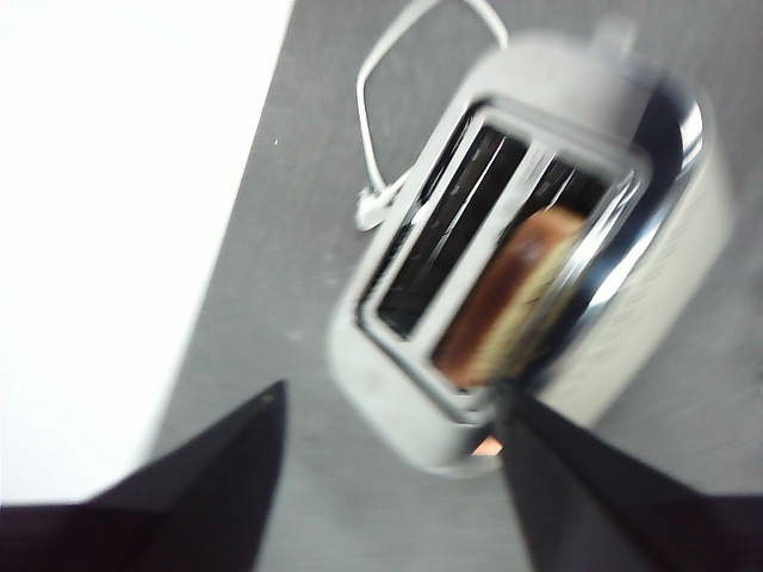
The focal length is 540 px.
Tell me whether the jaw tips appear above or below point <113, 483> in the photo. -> The jaw tips appear above point <113, 483> in the photo.
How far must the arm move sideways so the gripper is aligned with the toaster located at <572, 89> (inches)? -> 3.9 inches right to line up with the toaster located at <572, 89>.
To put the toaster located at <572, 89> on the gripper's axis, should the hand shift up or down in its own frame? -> In gripper coordinates, the vertical direction toward the toaster located at <572, 89> is up.
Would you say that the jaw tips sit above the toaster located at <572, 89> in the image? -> No.
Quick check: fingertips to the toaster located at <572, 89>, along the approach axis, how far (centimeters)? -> Approx. 20.1 centimeters.
